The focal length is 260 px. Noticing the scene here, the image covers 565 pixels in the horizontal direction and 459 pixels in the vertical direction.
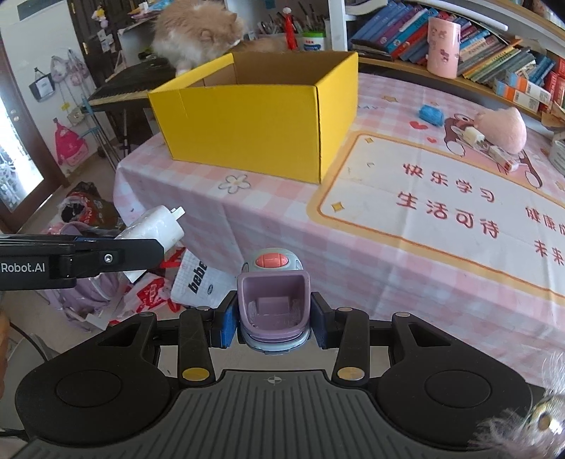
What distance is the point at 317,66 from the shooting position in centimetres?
36.6

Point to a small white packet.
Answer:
(501, 155)

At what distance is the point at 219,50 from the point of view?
60.7 centimetres

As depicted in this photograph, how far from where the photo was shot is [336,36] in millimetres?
555

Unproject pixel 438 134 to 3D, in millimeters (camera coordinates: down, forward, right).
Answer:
(-168, 356, 277)

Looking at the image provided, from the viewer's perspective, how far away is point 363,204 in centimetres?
26.9

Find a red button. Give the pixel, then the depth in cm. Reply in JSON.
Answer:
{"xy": [272, 260], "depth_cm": 12.8}

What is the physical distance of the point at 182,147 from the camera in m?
0.350

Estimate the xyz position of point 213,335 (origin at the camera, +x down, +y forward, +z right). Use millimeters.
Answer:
(37, 90, -21)

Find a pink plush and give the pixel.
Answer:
(503,129)

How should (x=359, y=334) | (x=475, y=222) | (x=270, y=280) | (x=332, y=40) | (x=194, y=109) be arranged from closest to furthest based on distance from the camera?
(x=359, y=334)
(x=270, y=280)
(x=475, y=222)
(x=194, y=109)
(x=332, y=40)

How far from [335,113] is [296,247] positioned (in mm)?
167

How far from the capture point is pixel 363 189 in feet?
0.935

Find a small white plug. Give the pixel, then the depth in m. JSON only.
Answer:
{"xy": [473, 136], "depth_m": 0.316}

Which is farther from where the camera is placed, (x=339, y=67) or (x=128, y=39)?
(x=128, y=39)

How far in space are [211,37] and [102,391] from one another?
0.782m

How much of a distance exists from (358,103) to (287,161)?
0.278m

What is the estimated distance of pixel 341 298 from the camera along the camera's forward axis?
30.5 cm

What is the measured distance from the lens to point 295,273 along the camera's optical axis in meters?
0.116

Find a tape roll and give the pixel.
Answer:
(558, 152)

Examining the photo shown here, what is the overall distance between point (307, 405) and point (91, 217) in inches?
48.19

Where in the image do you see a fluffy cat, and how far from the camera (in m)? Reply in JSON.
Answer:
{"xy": [197, 31], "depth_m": 0.544}

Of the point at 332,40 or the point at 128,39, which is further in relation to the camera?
the point at 128,39
